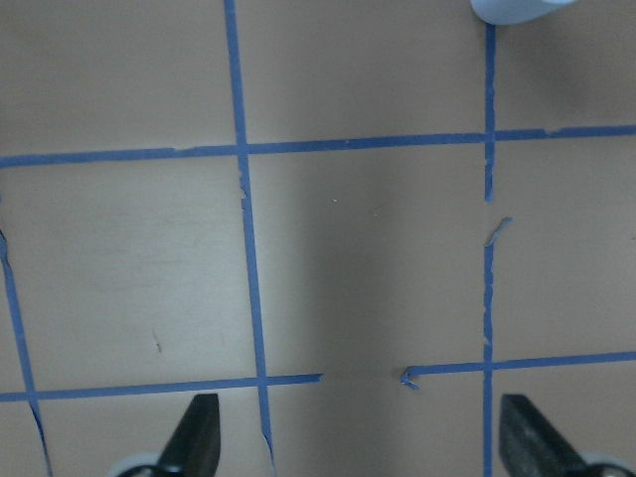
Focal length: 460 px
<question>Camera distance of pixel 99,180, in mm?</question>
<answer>442 mm</answer>
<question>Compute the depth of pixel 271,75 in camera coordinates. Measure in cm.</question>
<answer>43.0 cm</answer>
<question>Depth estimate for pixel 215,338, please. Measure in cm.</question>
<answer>47.6 cm</answer>
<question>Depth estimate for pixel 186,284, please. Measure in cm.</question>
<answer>46.5 cm</answer>
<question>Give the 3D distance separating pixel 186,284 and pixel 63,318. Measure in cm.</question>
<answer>13.0 cm</answer>
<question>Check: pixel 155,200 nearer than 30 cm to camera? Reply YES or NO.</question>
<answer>NO</answer>
